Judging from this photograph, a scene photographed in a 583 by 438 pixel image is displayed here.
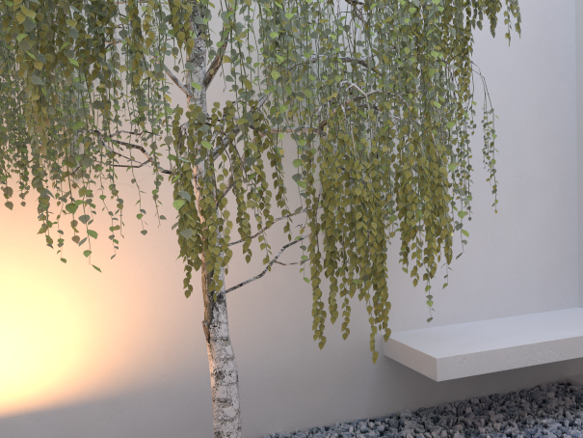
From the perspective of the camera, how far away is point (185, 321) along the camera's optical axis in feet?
12.5

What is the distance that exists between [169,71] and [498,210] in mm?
1827

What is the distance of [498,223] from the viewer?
4141 millimetres

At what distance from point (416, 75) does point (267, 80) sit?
0.56m

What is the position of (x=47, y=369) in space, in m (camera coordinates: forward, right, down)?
(3.68, -0.97, 0.63)

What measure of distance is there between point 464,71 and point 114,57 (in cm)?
115

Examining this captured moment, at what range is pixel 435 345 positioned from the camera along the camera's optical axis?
3.60m

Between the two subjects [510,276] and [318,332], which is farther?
[510,276]

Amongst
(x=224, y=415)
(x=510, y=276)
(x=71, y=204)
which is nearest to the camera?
(x=224, y=415)

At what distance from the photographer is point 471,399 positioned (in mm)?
4079

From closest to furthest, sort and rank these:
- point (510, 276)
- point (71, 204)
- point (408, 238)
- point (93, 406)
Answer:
point (408, 238) → point (71, 204) → point (93, 406) → point (510, 276)

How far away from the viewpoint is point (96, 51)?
7.48 feet

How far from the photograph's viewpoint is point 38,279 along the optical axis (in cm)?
366

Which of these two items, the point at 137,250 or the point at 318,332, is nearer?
the point at 318,332

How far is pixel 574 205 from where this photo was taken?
4246mm

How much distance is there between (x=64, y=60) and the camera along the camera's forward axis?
7.71 feet

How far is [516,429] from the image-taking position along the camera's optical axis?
3.52 meters

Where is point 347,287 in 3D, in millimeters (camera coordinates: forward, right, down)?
(3961, 265, 330)

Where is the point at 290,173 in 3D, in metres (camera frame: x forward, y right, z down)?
(3.89, 0.00, -0.21)

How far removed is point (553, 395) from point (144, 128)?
249 cm

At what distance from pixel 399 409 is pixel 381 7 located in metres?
2.24

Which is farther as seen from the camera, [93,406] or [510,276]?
[510,276]

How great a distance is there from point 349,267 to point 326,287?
152cm
